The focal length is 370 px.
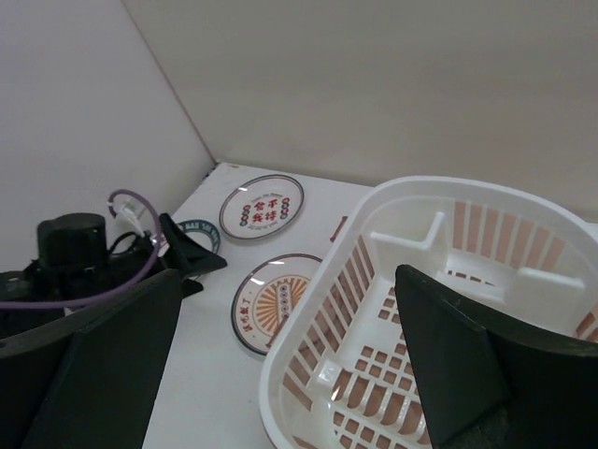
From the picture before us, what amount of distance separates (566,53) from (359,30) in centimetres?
27.4

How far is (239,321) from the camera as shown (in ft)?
2.111

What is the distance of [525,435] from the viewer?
0.067m

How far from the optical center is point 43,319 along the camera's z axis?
0.402 m

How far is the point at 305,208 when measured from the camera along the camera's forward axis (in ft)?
2.614

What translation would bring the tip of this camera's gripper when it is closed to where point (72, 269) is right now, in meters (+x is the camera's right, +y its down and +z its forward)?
(-0.254, 0.029, 0.266)

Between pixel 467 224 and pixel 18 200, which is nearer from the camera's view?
pixel 467 224

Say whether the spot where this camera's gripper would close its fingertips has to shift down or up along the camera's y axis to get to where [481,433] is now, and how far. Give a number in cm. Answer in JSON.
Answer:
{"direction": "down", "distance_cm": 2.6}

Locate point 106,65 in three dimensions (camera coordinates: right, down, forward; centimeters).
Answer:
(-40.5, -33.7, 76.4)

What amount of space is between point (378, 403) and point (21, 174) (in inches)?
28.63

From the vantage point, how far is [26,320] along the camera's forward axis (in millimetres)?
392

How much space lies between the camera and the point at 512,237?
1.643ft

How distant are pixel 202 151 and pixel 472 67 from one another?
2.389 feet

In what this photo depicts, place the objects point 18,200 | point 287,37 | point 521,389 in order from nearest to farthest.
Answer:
1. point 521,389
2. point 287,37
3. point 18,200

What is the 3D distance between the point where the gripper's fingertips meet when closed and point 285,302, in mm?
514

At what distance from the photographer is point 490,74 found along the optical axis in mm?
506

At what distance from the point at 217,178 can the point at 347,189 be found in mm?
366

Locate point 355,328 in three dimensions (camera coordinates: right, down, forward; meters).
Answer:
(0.083, 0.154, 0.560)

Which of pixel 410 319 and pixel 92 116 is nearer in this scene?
pixel 410 319

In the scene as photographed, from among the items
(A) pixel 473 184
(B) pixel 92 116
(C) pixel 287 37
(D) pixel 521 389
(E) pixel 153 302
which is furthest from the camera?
(B) pixel 92 116

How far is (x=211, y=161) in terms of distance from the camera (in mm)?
1062

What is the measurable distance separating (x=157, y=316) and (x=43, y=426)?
54mm

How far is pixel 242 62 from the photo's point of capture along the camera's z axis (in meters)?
0.722

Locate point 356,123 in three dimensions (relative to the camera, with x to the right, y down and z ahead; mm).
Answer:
(104, -193, 692)

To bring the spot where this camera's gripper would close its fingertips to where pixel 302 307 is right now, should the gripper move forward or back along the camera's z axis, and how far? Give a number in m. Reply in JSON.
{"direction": "forward", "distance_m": 0.293}

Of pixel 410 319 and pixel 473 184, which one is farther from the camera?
pixel 473 184

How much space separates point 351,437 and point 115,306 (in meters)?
0.462
